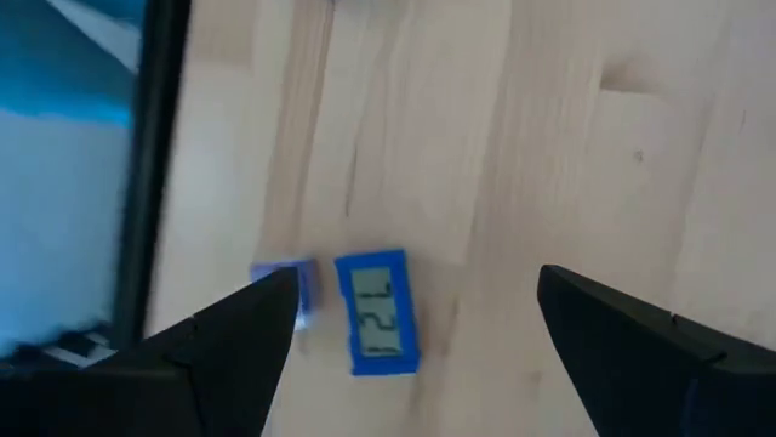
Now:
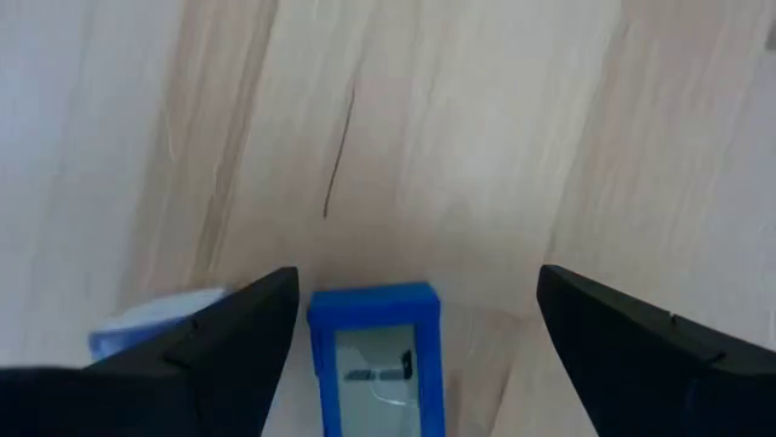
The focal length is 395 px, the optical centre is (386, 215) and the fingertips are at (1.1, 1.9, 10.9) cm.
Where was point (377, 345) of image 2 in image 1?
[373, 279]
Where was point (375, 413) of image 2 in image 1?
[375, 316]
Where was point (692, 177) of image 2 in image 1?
[562, 170]
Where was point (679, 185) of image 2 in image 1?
[554, 176]
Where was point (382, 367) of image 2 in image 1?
[376, 291]
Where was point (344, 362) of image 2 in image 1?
[357, 288]
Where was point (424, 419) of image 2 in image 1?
[399, 321]
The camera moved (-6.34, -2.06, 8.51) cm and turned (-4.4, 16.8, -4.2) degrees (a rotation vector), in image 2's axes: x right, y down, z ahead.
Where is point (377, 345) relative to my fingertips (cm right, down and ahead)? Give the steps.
Same point in image 1: (373, 279)
Lens distortion: small
With the camera's turn undone = (373, 279) rotated by (4.4, -16.8, 4.2) degrees = (249, 245)
Disparity in x = 249 - 377 = -128 px
Pixels from centre = 249 - 386 = -137 px
Depth = (focal length * move right - pixels from centre * move ahead) / disparity = (395 * (-6.34) - (-137) * 8.51) / (-128) = (-2504.3 - (-1165.87)) / (-128) = -1338.43 / (-128) = 10.5 cm
Right of the camera = (x - centre x) * depth / focal length = (377 - 386) * 10.5 / 395 = -0.2 cm
Down from the camera = (y - centre y) * depth / focal length = (345 - 215) * 10.5 / 395 = 3.5 cm
Offset = (right, down, depth) - fingertips = (-0.2, 3.5, 10.5) - (1.1, 1.9, 10.9) = (-1.3, 1.6, -0.4) cm
Between the fingers? maybe
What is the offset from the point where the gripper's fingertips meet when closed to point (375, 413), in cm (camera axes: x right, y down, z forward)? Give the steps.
Same point in image 1: (375, 316)
Lens distortion: small
With the camera's turn undone = (375, 316) rotated by (4.4, -16.8, 4.2) degrees = (249, 283)
Disparity in y = 283 - 413 = -130 px
Pixels from centre = 283 - 215 = 68 px
Depth = (focal length * move down - pixels from centre * move ahead) / disparity = (395 * (-2.06) - 68 * 8.51) / (-130) = (-813.7 - 578.68) / (-130) = -1392.38 / (-130) = 10.7 cm
Right of the camera = (x - centre x) * depth / focal length = (375 - 386) * 10.7 / 395 = -0.3 cm
Down from the camera = (y - centre y) * depth / focal length = (413 - 215) * 10.7 / 395 = 5.4 cm
Offset = (right, down, depth) - fingertips = (-0.3, 5.4, 10.7) - (1.1, 1.9, 10.9) = (-1.4, 3.5, -0.2) cm
Between the fingers? no
